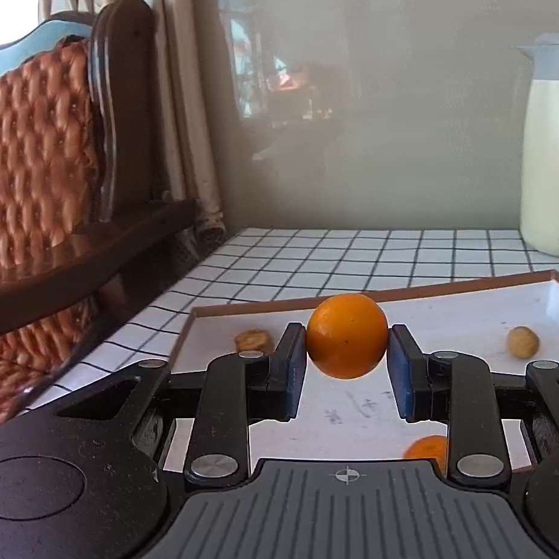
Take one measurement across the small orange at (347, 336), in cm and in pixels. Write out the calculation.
True size ≈ 2.9 cm
Edge pixels: (347, 294), (347, 378)
Size in pixels = 378 - 294 = 84 px
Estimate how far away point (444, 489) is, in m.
0.056
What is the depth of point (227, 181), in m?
0.781
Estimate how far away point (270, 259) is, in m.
0.615
